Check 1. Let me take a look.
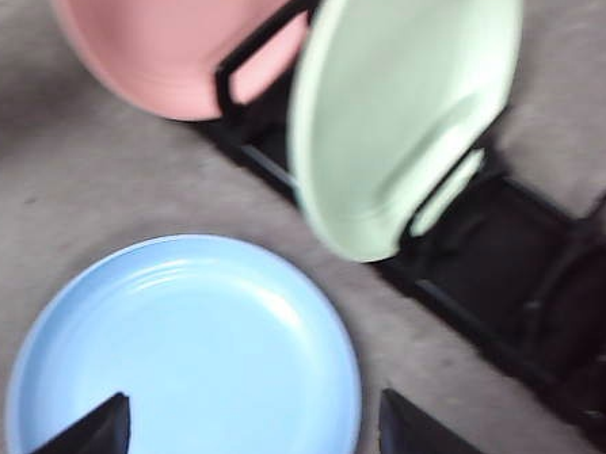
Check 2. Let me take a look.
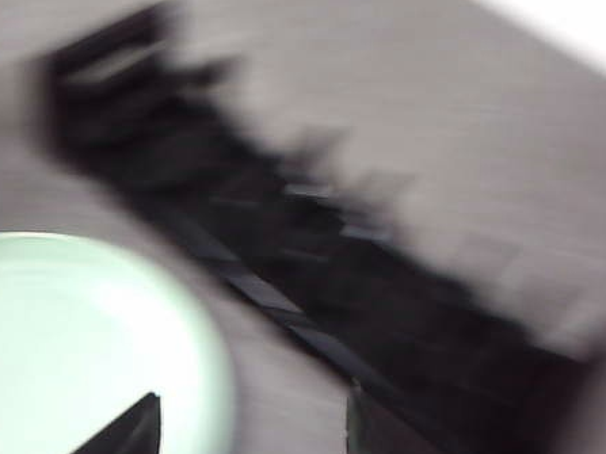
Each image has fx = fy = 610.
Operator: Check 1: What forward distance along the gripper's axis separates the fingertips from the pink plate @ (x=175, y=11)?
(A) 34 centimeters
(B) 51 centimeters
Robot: (A) 34 centimeters
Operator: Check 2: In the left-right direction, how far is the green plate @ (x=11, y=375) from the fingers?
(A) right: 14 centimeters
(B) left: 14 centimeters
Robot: (B) left: 14 centimeters
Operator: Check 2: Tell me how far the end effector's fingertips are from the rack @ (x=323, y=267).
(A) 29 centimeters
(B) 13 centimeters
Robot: (A) 29 centimeters
